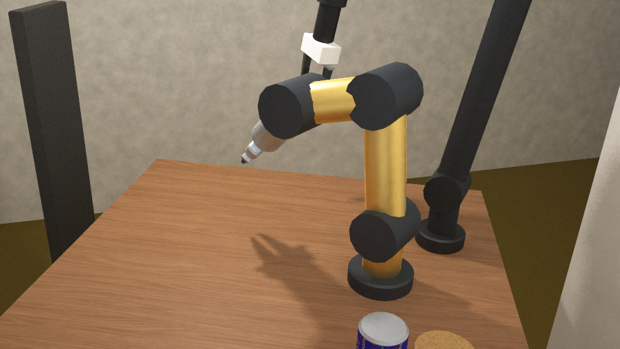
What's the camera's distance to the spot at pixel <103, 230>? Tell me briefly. 124.6 cm.
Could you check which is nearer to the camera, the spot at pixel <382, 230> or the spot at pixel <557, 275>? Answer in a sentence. The spot at pixel <382, 230> is the nearer one.
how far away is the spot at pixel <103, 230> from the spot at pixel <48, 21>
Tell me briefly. roughly 75.1 cm
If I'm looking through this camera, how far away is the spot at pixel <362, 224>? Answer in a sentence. It's roughly 102.6 cm from the lens.
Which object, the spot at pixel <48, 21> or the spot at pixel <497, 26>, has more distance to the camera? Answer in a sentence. That's the spot at pixel <48, 21>.
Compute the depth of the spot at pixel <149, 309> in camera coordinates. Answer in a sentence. It's 101.2 cm away.
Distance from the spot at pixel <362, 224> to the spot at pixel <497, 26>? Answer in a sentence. I'd say 42.9 cm.
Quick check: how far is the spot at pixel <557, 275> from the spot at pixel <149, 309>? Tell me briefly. 225.5 cm
